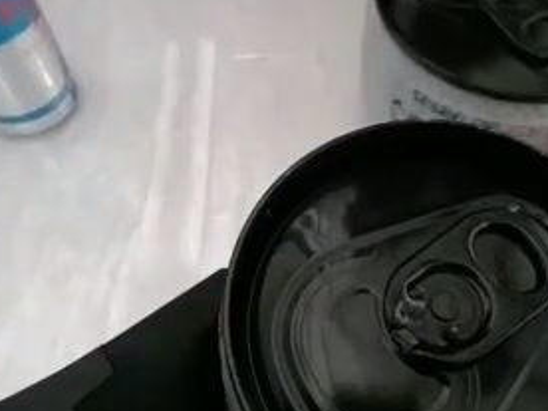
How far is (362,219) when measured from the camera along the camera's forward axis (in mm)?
87

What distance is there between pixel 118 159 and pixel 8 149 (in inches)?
2.38

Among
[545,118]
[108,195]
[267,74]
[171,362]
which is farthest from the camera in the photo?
[267,74]

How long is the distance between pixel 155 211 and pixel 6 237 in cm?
7.2

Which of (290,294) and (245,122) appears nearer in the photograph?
(290,294)

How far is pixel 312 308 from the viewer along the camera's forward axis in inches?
3.24

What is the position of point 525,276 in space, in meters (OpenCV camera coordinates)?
(0.033, 0.009, 0.082)

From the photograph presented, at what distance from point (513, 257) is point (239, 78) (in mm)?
311

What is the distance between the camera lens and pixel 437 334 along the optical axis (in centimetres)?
7.9

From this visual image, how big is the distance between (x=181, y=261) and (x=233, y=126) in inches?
3.39

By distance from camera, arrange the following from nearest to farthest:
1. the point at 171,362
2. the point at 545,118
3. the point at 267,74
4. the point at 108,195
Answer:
the point at 171,362, the point at 545,118, the point at 108,195, the point at 267,74

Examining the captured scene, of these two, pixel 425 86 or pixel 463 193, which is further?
pixel 425 86

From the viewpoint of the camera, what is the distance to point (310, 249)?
0.086 metres

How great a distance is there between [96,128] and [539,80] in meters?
0.295

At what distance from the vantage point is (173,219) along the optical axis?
32.8cm

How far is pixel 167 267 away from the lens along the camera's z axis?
1.030ft

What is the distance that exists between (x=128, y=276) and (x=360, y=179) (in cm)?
24.0

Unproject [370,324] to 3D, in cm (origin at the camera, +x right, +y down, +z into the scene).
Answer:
(1.2, 1.5, 8.1)

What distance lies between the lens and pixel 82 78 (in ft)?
1.268

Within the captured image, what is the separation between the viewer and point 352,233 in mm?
87

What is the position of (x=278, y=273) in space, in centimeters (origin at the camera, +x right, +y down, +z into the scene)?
(0.1, 0.9, 8.4)

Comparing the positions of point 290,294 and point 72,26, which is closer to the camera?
point 290,294

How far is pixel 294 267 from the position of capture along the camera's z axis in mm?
85
